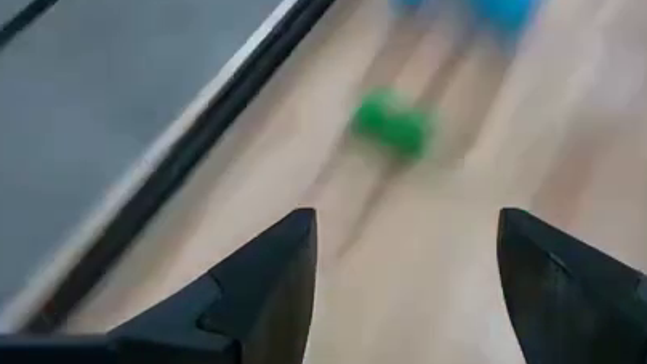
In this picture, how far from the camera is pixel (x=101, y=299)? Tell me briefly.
That's 14.9 inches.

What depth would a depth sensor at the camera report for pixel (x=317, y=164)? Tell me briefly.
I'd estimate 16.3 inches.

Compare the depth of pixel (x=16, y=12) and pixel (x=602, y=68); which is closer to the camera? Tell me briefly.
Closer: pixel (x=602, y=68)

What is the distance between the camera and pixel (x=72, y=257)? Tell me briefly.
The camera is 15.1 inches from pixel (x=72, y=257).

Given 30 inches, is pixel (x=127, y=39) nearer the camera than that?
No.

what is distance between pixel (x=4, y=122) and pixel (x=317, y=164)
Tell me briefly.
Estimated: 56.4 inches.

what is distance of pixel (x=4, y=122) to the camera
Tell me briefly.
59.9 inches from the camera.

